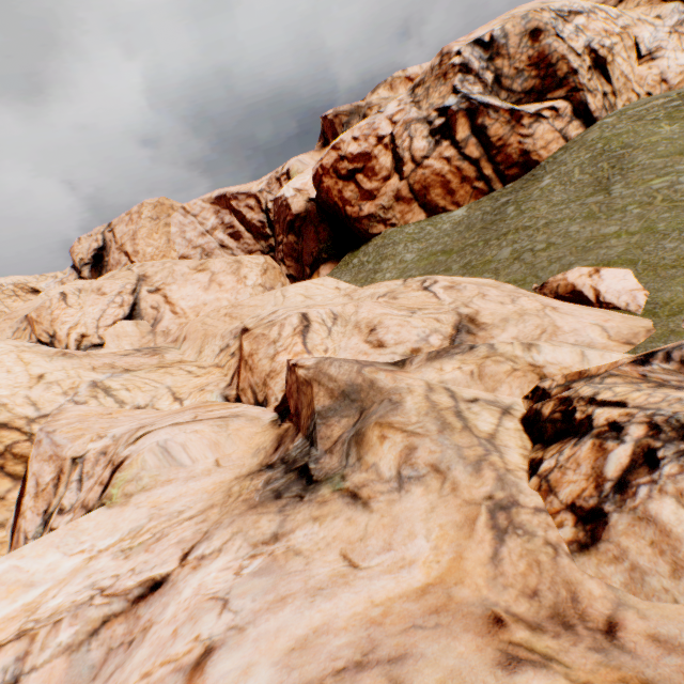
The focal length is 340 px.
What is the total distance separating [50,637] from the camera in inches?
188

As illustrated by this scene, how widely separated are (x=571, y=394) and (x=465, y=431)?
73.6 inches

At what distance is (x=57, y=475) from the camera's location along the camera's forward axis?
1025 cm

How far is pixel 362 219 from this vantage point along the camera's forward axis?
120ft

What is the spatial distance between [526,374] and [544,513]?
4702 mm

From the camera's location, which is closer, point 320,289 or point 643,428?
point 643,428

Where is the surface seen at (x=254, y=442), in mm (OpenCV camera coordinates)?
(-2523, 2925, 9906)

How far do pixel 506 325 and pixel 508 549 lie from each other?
8.84 metres

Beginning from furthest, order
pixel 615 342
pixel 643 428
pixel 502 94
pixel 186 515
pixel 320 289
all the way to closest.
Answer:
1. pixel 502 94
2. pixel 320 289
3. pixel 615 342
4. pixel 186 515
5. pixel 643 428

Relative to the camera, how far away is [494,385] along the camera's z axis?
8508 mm

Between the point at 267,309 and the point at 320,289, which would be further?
the point at 320,289

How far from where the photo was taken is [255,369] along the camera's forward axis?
1255 cm

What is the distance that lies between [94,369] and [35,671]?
1283 centimetres

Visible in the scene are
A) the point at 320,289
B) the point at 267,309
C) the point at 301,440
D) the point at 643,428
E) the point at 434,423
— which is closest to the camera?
the point at 643,428

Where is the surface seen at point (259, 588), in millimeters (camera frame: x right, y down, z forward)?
(-1051, 3126, 4340)

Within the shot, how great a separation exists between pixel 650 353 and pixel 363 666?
20.8ft

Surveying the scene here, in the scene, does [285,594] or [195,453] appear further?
[195,453]

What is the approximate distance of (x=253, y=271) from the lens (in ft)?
97.5

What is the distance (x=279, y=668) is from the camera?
3.05 meters

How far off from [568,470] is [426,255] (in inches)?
995

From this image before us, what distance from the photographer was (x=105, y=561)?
242 inches

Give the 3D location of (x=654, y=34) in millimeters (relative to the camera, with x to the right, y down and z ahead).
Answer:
(32421, -31866, 35469)

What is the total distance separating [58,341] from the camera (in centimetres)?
2656
